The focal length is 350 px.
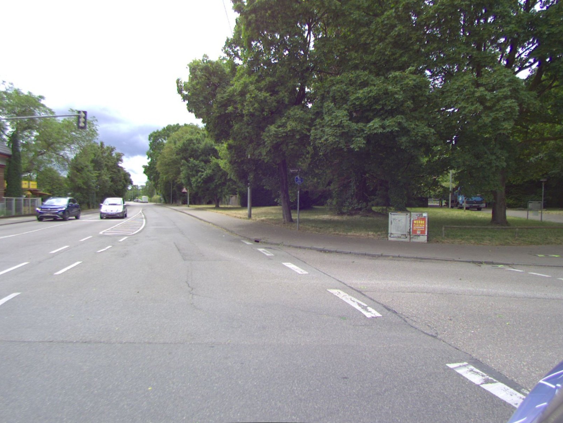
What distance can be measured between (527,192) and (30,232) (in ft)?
150

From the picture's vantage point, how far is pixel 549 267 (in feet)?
30.3

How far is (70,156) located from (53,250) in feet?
136

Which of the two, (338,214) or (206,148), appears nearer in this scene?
(338,214)

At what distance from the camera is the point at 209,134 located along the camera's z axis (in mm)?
20739

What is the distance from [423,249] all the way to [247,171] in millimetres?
11699

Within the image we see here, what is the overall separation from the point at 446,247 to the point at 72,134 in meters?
38.3

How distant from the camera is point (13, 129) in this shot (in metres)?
30.6

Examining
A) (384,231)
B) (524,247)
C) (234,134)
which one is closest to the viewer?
(524,247)

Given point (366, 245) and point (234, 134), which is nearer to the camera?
point (366, 245)

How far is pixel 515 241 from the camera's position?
13016mm

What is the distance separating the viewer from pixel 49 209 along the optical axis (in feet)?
73.1

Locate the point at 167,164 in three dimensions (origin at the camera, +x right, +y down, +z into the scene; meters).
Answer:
(-22.05, -8.78, 66.51)

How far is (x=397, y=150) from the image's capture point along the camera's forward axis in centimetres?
1239

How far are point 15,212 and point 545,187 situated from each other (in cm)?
5024

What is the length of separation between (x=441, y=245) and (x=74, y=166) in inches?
1696

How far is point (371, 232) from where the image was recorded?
1480 centimetres

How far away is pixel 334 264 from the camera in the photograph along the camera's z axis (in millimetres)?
8981

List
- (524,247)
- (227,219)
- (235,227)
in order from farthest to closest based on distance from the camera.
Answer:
(227,219) → (235,227) → (524,247)

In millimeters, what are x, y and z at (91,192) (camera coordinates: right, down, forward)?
(-27762, -2596, 50103)

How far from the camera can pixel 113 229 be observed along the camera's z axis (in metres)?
17.4

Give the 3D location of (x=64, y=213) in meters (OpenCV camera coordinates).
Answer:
(-14.37, 0.12, 22.64)

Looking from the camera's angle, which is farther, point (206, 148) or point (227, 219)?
point (206, 148)
